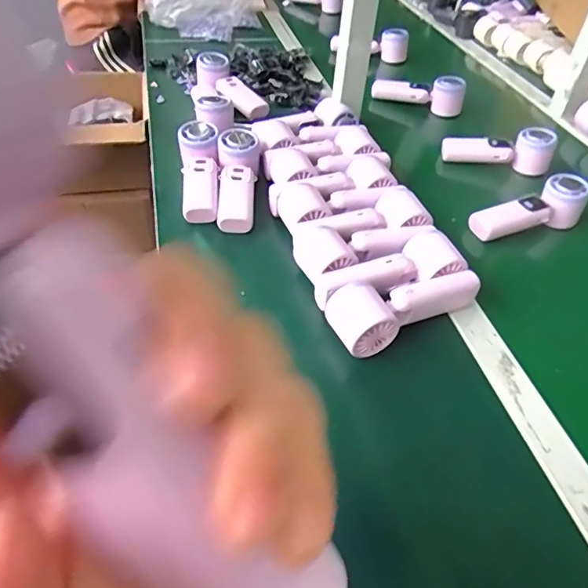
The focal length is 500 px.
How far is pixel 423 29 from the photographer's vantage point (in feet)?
4.563

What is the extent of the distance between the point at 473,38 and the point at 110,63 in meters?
0.994

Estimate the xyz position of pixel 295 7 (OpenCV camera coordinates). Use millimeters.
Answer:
(4, -778, 1357)

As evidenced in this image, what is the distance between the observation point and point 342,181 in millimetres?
635

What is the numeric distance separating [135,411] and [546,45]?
4.306ft

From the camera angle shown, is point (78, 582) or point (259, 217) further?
point (259, 217)

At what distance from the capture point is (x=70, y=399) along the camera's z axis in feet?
0.301

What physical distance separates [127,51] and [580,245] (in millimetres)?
1393

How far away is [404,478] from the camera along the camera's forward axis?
0.547 metres

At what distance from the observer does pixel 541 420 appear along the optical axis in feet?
1.469

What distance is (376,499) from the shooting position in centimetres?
55.7

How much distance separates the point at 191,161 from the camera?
667 mm

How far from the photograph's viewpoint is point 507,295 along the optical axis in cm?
74.2

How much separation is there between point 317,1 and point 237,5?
11.70 inches

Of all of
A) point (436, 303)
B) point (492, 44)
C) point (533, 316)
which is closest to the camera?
point (436, 303)

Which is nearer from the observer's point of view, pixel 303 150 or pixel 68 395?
pixel 68 395

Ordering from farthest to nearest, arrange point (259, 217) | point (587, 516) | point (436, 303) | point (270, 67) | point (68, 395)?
1. point (270, 67)
2. point (259, 217)
3. point (436, 303)
4. point (587, 516)
5. point (68, 395)

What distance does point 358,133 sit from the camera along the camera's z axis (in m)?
0.703

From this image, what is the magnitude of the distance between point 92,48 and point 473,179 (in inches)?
48.39

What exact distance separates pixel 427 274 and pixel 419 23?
119.8 centimetres

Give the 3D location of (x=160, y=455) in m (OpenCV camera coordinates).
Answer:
(-0.024, 0.029, 0.091)

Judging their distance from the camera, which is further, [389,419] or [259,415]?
[389,419]

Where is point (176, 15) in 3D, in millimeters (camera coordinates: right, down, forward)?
(-245, -580, 1048)
